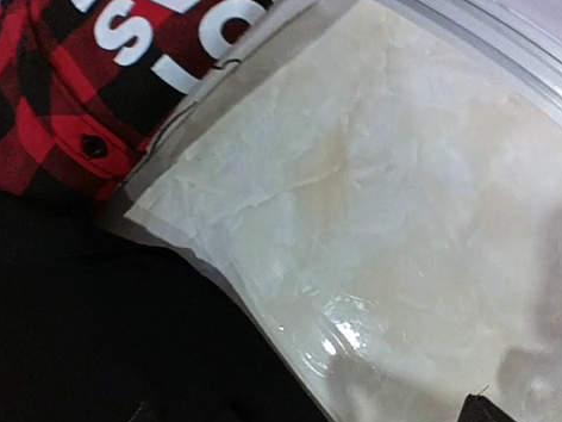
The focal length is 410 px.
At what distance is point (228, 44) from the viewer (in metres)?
0.184

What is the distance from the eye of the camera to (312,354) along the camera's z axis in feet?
0.558

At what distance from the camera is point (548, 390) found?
126mm

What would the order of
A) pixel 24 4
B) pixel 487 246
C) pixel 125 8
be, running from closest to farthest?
1. pixel 487 246
2. pixel 125 8
3. pixel 24 4

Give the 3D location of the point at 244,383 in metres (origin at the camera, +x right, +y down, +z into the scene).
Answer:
(-0.017, 0.078, 0.173)

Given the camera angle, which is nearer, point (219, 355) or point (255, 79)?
point (219, 355)

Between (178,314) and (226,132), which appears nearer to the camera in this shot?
(178,314)

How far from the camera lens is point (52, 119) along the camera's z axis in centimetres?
18.3

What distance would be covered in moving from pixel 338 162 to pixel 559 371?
0.134m

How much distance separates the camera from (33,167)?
0.618 ft

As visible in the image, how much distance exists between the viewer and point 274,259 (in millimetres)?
188

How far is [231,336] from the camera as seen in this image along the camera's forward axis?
0.181 m

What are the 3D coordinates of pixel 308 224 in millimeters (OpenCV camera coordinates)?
(13, 6, 185)

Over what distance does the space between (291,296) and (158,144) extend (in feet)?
0.395

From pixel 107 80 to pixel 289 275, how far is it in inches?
5.10

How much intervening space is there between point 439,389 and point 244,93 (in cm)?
17.6

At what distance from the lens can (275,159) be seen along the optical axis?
200mm

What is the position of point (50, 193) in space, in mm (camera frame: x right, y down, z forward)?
(-124, -10, 195)

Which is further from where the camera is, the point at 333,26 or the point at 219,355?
the point at 333,26

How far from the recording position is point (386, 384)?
6.07 inches

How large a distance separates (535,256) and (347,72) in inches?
4.93

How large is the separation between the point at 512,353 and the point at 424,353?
37 millimetres

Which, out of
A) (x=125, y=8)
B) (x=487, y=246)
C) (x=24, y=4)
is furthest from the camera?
(x=24, y=4)
